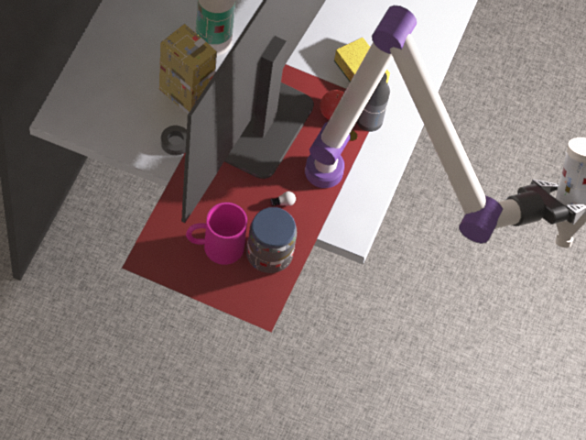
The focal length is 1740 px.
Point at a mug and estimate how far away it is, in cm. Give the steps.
Position in the image: (222, 233)
Opposite edges: (207, 216), (243, 252)
Span in pixels = √((243 - 207)² + (252 - 216)²) = 51 px
Real span ≈ 10.2 cm
Distance = focal length · real span / span in pixels = 1740 · 10.2 / 51 = 348.0 cm
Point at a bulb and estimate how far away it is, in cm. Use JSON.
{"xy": [283, 200], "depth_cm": 339.3}
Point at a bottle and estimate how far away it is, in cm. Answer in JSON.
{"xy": [572, 189], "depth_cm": 306.7}
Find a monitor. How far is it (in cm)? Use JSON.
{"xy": [249, 102], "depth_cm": 333.1}
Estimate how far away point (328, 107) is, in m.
3.474
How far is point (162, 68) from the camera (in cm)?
344.1
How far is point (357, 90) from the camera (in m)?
3.127
